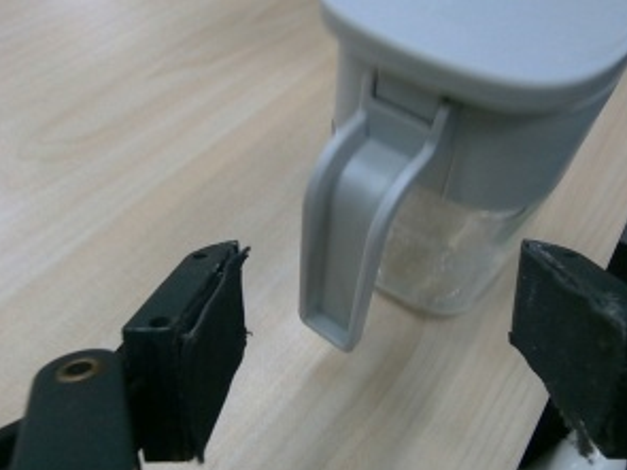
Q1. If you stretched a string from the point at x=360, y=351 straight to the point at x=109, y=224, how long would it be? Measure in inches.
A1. ~4.9 inches

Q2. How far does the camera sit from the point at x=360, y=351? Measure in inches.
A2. Roughly 7.0 inches from the viewpoint.

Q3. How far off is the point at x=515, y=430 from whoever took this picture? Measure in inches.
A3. Close to 6.2 inches.

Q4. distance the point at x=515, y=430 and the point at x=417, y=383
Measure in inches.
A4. ~1.5 inches

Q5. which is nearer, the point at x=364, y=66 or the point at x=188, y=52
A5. The point at x=364, y=66 is closest.

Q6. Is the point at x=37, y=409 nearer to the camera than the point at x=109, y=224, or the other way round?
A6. The point at x=37, y=409.

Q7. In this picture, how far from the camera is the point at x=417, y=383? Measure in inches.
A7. Roughly 6.7 inches from the viewpoint.

